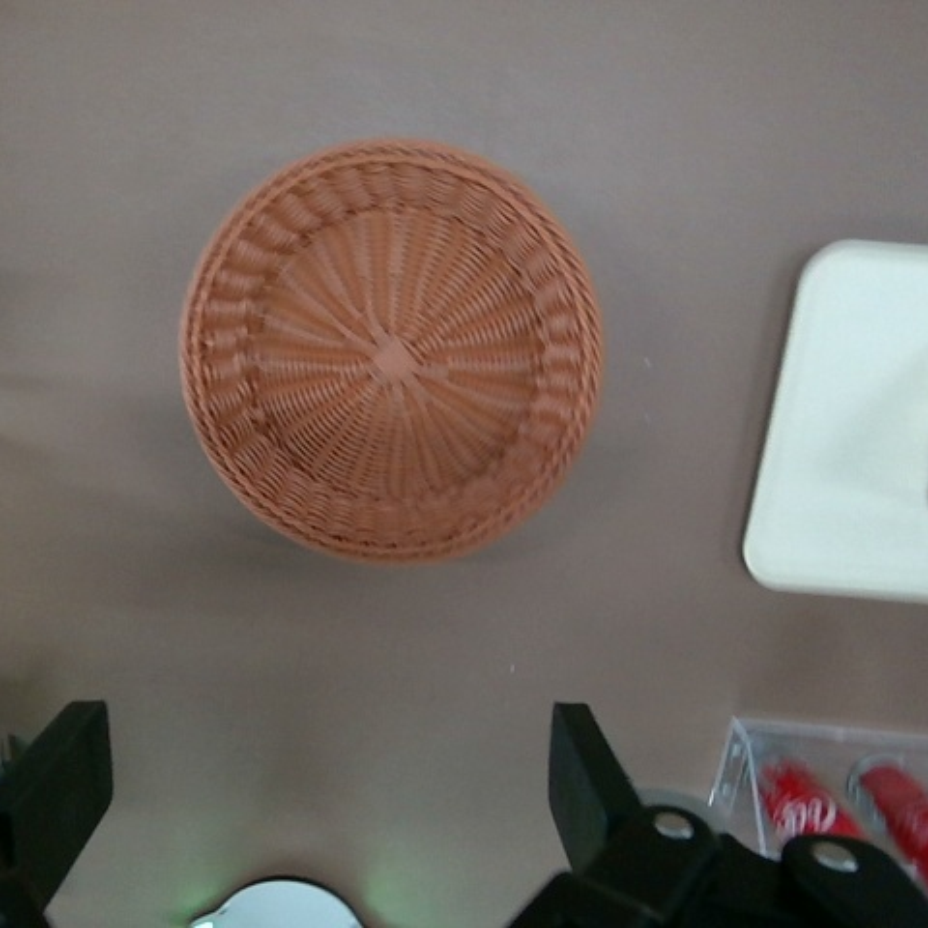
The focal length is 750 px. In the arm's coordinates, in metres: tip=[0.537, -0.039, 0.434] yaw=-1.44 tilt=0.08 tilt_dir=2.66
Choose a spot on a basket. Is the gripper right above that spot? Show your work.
Basket: at (393, 323)
Where the gripper would land: (398, 414)
Error right in the image: about -0.002 m
Error up in the image: about 0.068 m
Image right, in the arm's axes = (cos(yaw), sin(yaw)) = (cos(-1.44), sin(-1.44)) = (0.130, -0.991)
Image up, in the arm's axes = (-sin(yaw), cos(yaw)) = (0.991, 0.130)
Move = error right * image right + error up * image up = -0.002 * (0.130, -0.991) + 0.068 * (0.991, 0.130) = (0.067, 0.011) m
Goal = tip + move = (0.537, -0.039) + (0.067, 0.011) = (0.604, -0.028) m
Distance to move = sqrt(0.067^2 + 0.011^2) = 0.068 m
Lined up (within 0.02 m)? 0.068 >= 0.02, so no
